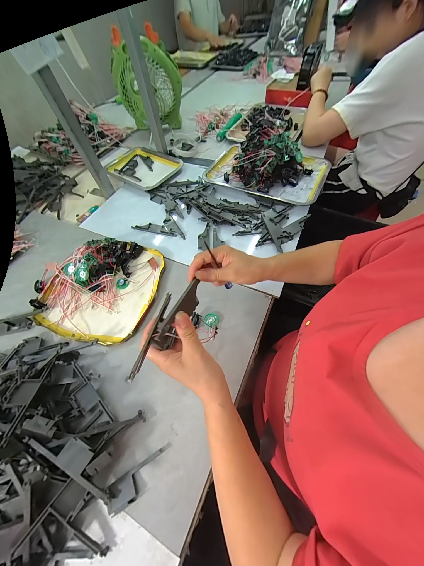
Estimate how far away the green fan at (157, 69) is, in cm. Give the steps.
Edges: (140, 35), (147, 129)
Real size ≈ 34.6 cm
Size in pixels = sqrt((147 - 140)^2 + (129 - 35)^2) = 94 px
Focal length ≈ 200 px
Depth = focal length * real size / size in pixels = 200 * 34.6 / 94 = 73.6 cm
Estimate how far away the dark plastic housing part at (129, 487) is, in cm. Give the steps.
Edges: (108, 496), (171, 445)
Real size ≈ 11.9 cm
Size in pixels = sqrt((171 - 108)^2 + (496 - 445)^2) = 81 px
Depth = focal length * real size / size in pixels = 200 * 11.9 / 81 = 29.4 cm
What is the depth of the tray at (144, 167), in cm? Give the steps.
Edges: (105, 169), (183, 162)
Real size ≈ 27.7 cm
Size in pixels = sqrt((183 - 105)^2 + (169 - 162)^2) = 78 px
Depth = focal length * real size / size in pixels = 200 * 27.7 / 78 = 71.0 cm
